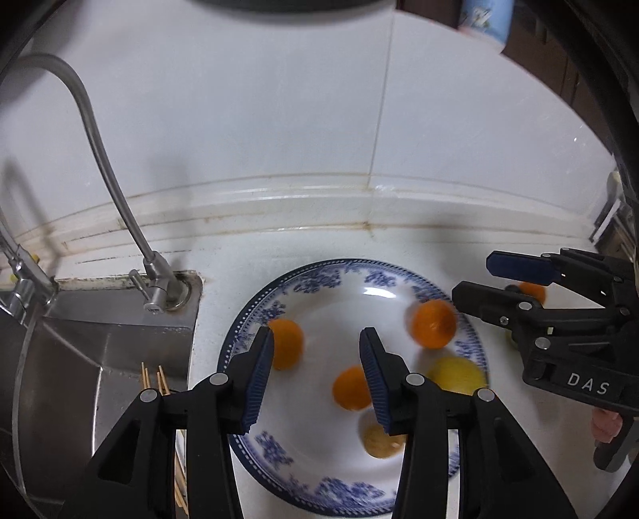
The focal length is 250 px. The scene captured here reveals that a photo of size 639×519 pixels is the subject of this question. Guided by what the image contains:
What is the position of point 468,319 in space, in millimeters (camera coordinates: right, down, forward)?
(153, 49, 211)

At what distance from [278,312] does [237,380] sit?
12.1 cm

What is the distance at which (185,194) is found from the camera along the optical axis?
0.780ft

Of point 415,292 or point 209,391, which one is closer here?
point 209,391

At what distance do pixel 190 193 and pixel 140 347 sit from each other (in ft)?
0.572

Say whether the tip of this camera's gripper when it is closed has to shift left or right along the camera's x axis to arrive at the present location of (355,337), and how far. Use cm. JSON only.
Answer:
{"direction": "right", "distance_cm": 3.2}

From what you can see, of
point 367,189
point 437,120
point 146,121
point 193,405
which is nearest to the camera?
point 193,405

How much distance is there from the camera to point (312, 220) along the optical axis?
0.906 feet

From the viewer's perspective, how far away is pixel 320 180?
0.251 m

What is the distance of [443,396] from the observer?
72mm

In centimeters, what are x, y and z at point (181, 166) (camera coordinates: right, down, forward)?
(-14.3, -11.1, 21.4)

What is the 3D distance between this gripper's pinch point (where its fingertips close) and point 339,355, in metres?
0.065

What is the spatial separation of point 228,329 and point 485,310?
0.627ft

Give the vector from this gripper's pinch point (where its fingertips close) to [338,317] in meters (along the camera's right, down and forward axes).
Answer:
(0.018, 0.005, 0.075)

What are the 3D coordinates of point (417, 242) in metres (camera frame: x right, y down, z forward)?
(0.121, -0.035, 0.278)

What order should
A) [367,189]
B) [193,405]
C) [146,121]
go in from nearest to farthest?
[193,405] → [146,121] → [367,189]

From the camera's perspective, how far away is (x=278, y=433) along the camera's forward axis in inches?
5.55

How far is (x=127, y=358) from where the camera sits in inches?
7.26

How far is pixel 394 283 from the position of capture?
22.4cm

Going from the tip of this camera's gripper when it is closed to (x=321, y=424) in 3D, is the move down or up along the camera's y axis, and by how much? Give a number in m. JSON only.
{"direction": "down", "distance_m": 0.074}

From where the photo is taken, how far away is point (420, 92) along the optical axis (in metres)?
0.175

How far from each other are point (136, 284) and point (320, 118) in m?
0.218

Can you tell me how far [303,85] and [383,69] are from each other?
2.94 inches

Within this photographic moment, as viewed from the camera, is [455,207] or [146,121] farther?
[455,207]

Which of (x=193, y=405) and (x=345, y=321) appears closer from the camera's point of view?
(x=193, y=405)

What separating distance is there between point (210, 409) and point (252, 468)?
0.334 ft

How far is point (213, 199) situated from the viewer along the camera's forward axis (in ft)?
0.802
